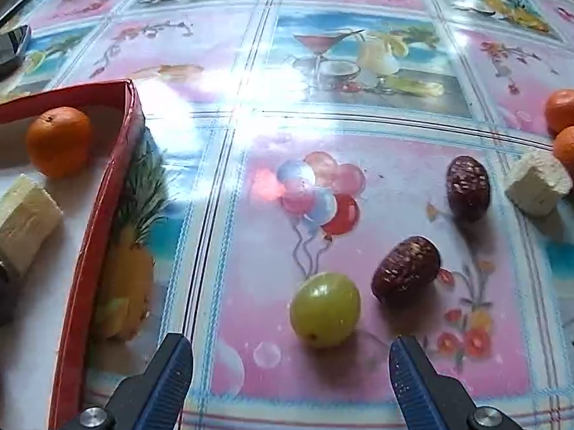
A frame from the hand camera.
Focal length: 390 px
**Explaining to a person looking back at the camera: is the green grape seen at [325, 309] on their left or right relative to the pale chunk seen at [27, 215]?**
left

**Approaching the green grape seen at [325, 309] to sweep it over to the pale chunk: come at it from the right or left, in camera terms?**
right

